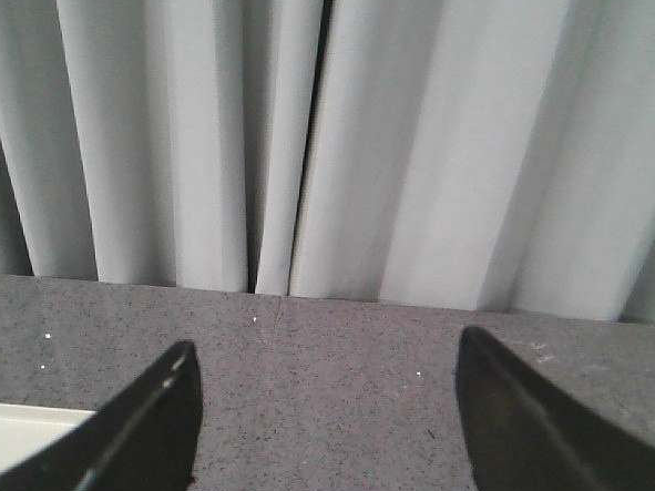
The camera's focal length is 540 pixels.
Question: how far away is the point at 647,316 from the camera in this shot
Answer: Roughly 723 mm.

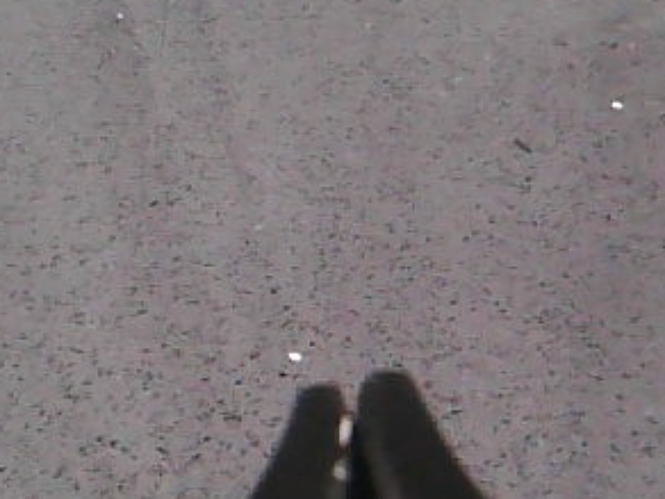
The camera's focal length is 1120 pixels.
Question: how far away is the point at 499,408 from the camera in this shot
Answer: Roughly 388 mm.

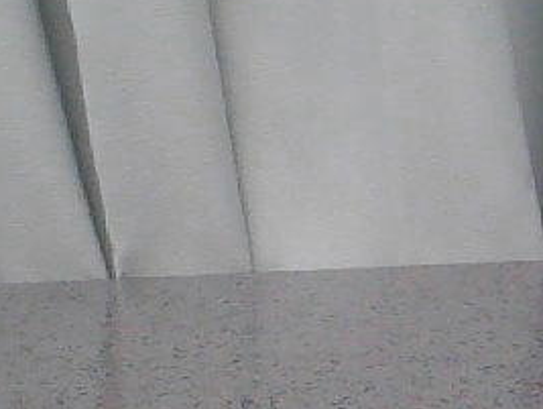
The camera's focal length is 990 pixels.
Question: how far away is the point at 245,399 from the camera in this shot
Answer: Roughly 442 mm.

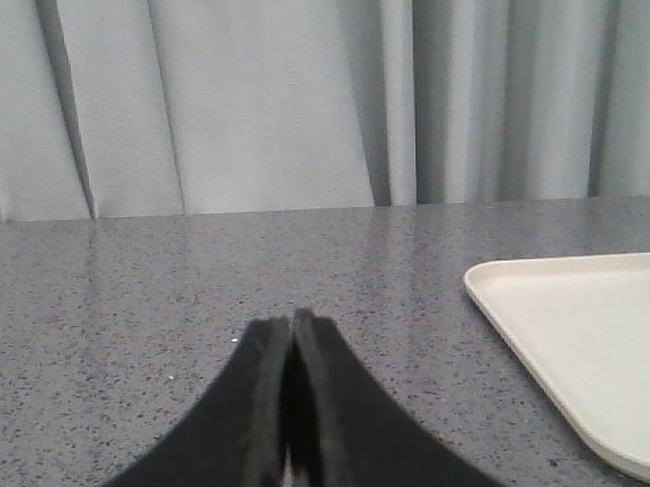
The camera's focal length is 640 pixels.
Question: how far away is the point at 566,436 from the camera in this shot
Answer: Roughly 286 mm.

